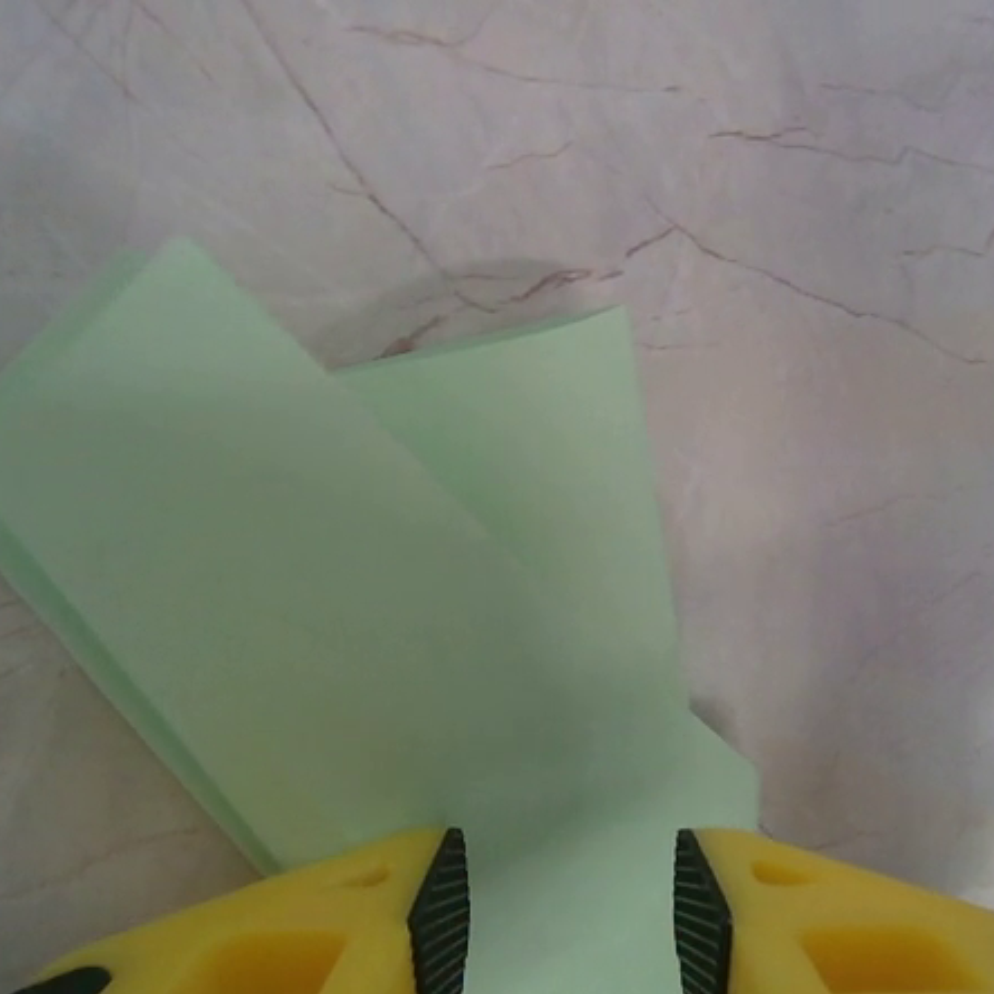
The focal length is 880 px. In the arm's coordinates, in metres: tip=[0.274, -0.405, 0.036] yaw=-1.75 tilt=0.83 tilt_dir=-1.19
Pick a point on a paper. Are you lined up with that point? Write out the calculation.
Paper: at (354, 666)
Where the gripper would land if it went straight down: (509, 845)
Gap right in the image ≈ -0.020 m
Gap up in the image ≈ 0.024 m
Image right, in the arm's axes = (cos(yaw), sin(yaw)) = (cos(-1.75), sin(-1.75)) = (-0.178, -0.984)
Image up, in the arm's axes = (-sin(yaw), cos(yaw)) = (0.984, -0.178)
Move = gap right × image right + gap up × image up = -0.020 × (-0.178, -0.984) + 0.024 × (0.984, -0.178) = (0.027, 0.015) m
Target = tip + move = (0.274, -0.405) + (0.027, 0.015) = (0.301, -0.390) m
Length of the move = √(0.027² + 0.015²) = 0.031 m
Lined up (within 0.02 m)? 0.031 ≥ 0.02, so no
